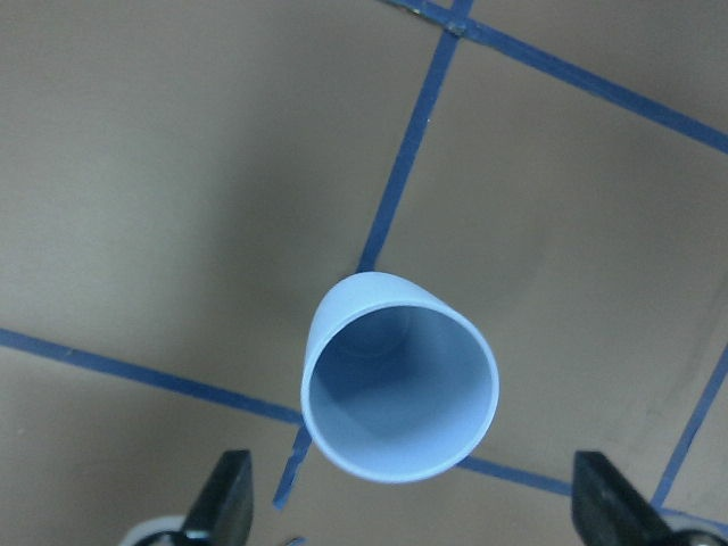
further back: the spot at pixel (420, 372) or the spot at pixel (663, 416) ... The spot at pixel (663, 416).
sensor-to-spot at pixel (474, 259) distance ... 30.7 centimetres.
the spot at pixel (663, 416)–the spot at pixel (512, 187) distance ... 18.6 centimetres.
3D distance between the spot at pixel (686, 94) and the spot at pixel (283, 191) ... 23.5 centimetres.
